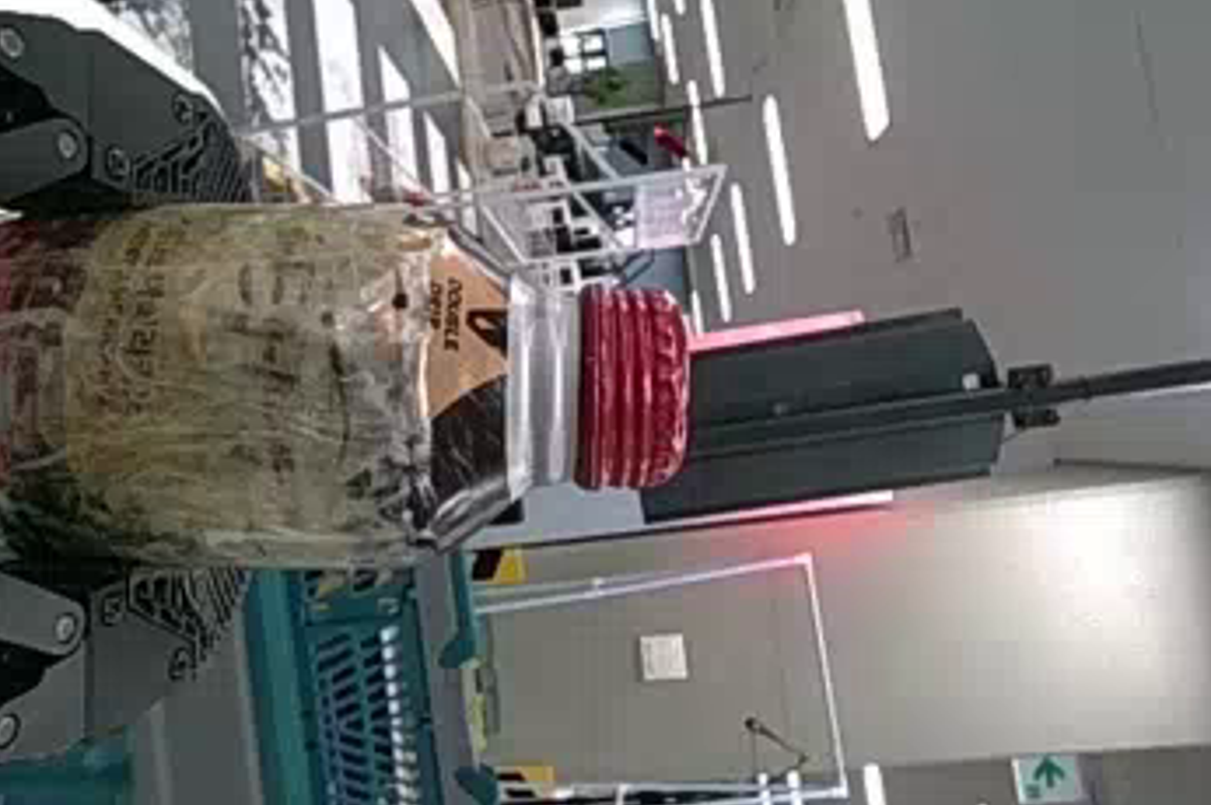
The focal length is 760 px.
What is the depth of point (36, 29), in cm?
11.7
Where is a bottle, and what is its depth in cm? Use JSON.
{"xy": [215, 383], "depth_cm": 12.2}
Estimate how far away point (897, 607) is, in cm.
211.8
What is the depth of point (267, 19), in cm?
292.8
